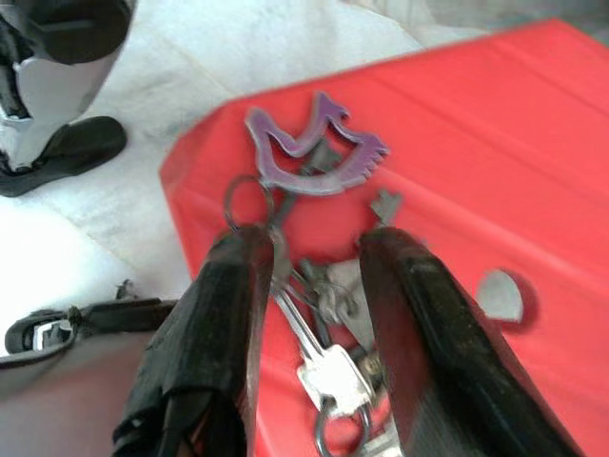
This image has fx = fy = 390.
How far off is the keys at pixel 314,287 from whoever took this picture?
The estimated depth of the keys at pixel 314,287 from the camera is 14 cm.
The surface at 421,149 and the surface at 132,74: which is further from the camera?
Seen from the camera, of the surface at 421,149 and the surface at 132,74 the further one is the surface at 132,74.
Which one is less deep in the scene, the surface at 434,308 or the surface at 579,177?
Of the surface at 434,308 and the surface at 579,177, the camera is closer to the surface at 434,308.
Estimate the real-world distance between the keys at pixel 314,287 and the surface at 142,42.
A string stretched from the keys at pixel 314,287 to the surface at 142,42 would measure 61 cm.
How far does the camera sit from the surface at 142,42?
Along the camera's viewing axis, the surface at 142,42 is 60 cm out.
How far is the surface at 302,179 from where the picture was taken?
The camera sees the surface at 302,179 at a depth of 15 cm.
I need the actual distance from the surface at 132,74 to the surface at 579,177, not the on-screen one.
A straight line from the surface at 132,74 to the surface at 579,177 would be 61 cm long.
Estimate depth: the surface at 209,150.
The z-distance from the camera to the surface at 209,150 is 15 cm.
